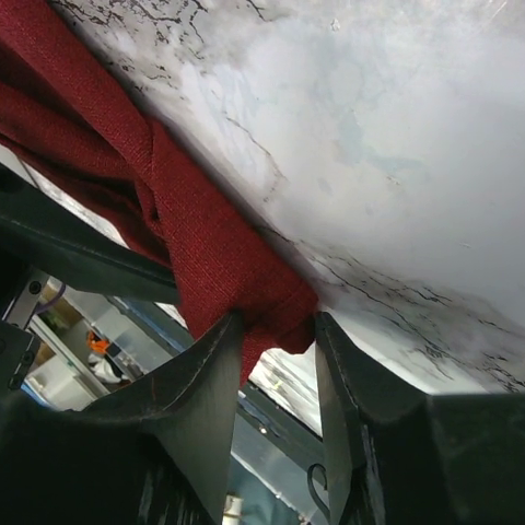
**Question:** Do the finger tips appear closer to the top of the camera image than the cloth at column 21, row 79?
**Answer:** Nope.

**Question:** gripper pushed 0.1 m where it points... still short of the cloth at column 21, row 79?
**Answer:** nope

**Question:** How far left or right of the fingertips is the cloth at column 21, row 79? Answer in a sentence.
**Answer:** Taken left-right from the claw, the cloth at column 21, row 79 is located 3.6 in to the left.

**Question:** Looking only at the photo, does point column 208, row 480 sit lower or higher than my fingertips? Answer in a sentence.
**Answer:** Point column 208, row 480 is lower in the photo.

